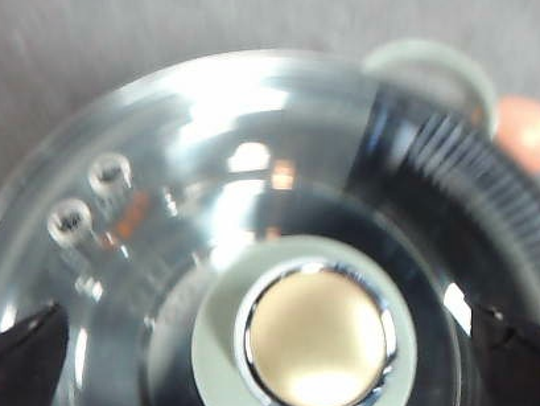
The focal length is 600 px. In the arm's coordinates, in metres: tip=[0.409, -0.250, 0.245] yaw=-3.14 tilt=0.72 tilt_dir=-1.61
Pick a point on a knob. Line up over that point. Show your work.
Knob: pixel (306, 348)
Going straight down, the gripper lands at: (264, 344)
Gap right in the image ≈ 0.011 m
Gap up in the image ≈ -0.001 m
Image right, in the arm's axes = (cos(yaw), sin(yaw)) = (cos(-3.14), sin(-3.14)) = (-1.000, -0.002)
Image up, in the arm's axes = (-sin(yaw), cos(yaw)) = (0.002, -1.000)
Move = gap right · image right + gap up · image up = 0.011 · (-1.000, -0.002) + (-0.001) · (0.002, -1.000) = (-0.011, 0.001) m
Goal = tip + move = (0.409, -0.250) + (-0.011, 0.001) = (0.398, -0.249) m
Length of the move = √((-0.011)² + 0.001²) = 0.011 m
Lined up to begin with (within 0.02 m)? 0.011 < 0.02, so yes
